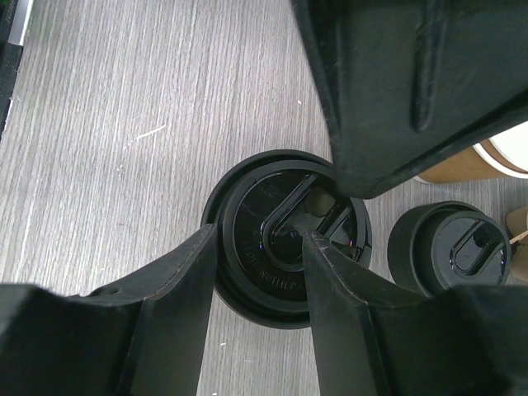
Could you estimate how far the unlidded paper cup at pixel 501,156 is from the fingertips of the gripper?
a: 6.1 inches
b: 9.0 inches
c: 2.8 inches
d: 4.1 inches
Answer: a: 6.1 inches
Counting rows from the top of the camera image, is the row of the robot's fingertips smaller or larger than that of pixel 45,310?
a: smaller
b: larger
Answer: a: smaller
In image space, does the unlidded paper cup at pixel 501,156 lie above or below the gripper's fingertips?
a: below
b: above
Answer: b: above
